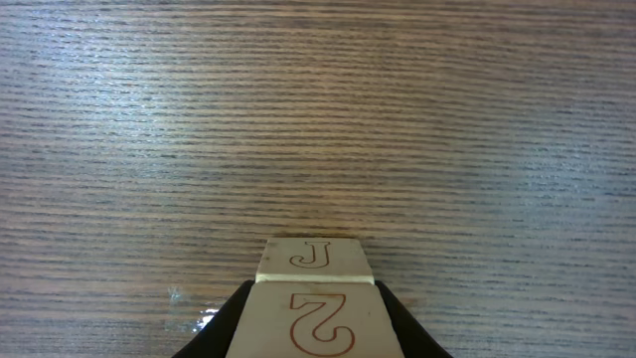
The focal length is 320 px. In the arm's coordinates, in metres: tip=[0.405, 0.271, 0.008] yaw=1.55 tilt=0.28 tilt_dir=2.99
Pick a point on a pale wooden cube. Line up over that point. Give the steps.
Pale wooden cube: at (305, 319)
Going straight down, the gripper lands at: (312, 270)
Error right in the picture ≈ -0.002 m
Error up in the picture ≈ 0.010 m (measured parallel to the ground, though from here the point appears below the landing spot)
Picture right, in the arm's axes = (cos(yaw), sin(yaw)) = (cos(1.55), sin(1.55)) = (0.021, 1.000)
Picture up, in the arm's axes = (-sin(yaw), cos(yaw)) = (-1.000, 0.021)
Move = error right · picture right + error up · picture up = -0.002 · (0.021, 1.000) + 0.010 · (-1.000, 0.021) = (-0.010, -0.002) m
New position = tip + move = (0.405, 0.271) + (-0.010, -0.002) = (0.395, 0.269) m
Distance to move = √((-0.010)² + (-0.002)²) = 0.010 m
Lined up before the move (within 0.02 m)? 0.010 < 0.02, so yes
